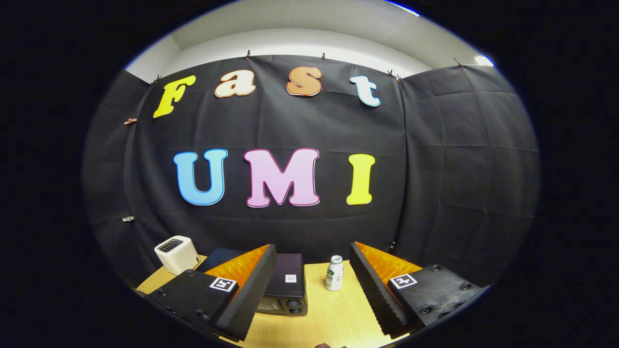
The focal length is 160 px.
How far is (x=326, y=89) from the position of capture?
0.813 m

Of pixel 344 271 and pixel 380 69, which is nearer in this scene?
pixel 344 271

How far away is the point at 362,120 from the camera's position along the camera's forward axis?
0.881 m

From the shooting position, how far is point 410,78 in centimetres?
78.8

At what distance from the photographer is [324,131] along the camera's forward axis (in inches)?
32.71

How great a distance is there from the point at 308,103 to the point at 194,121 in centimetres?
67.7

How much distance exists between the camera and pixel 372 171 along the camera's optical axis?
0.910 meters

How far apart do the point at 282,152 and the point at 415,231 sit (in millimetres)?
1026

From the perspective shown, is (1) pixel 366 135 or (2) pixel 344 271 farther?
(1) pixel 366 135

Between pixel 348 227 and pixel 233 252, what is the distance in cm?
65.8

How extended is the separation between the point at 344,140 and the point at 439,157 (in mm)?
625

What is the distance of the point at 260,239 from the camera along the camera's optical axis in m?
0.786

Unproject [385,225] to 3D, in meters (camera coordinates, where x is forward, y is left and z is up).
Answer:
(0.957, -0.483, -0.354)

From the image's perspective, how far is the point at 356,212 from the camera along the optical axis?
90.2 cm

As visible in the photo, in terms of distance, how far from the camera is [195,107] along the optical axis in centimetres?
64.7

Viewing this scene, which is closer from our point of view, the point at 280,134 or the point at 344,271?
the point at 344,271

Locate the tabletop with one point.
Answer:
(329, 314)

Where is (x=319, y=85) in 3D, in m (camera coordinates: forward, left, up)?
(0.806, -0.037, 0.668)
